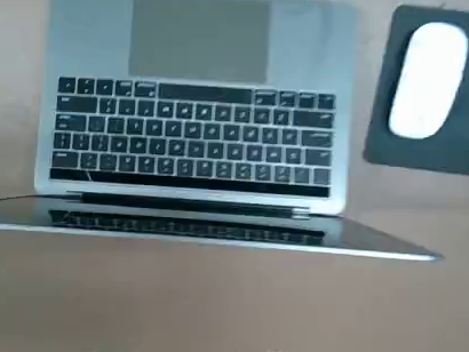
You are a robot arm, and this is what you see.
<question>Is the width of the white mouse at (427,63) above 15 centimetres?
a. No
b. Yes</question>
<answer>a.</answer>
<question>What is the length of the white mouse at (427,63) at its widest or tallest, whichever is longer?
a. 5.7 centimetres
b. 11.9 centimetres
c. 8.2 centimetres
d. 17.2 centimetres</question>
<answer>b.</answer>
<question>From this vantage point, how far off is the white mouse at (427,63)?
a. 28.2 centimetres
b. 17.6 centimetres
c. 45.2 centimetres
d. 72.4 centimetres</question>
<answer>c.</answer>
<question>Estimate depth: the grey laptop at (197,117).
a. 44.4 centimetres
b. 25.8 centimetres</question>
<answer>a.</answer>
